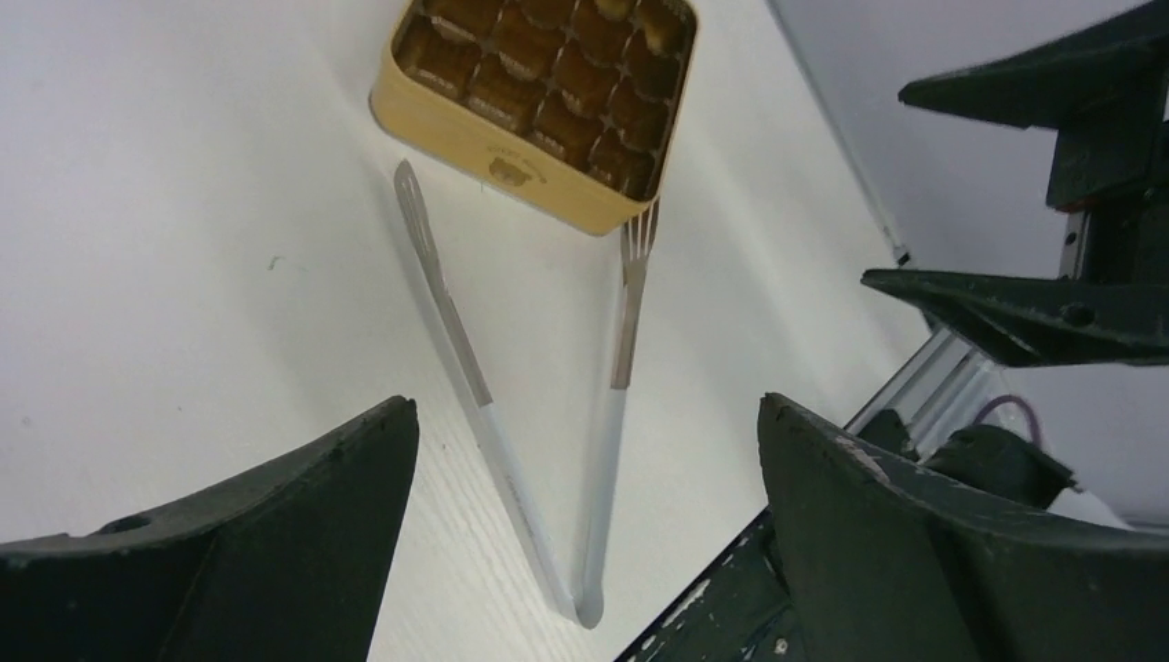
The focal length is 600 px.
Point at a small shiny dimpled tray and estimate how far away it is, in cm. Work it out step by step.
Location: (561, 68)
Opposite edges: (397, 34), (676, 105)
Size in pixels = sqrt((676 - 397)^2 + (105 - 34)^2) = 288 px
Actual size ≈ 18.7 cm
Distance from the camera = focal length * actual size / size in pixels = 600 * 18.7 / 288 = 39.0 cm
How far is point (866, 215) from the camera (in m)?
0.591
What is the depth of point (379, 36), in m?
0.372
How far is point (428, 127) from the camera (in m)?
0.349
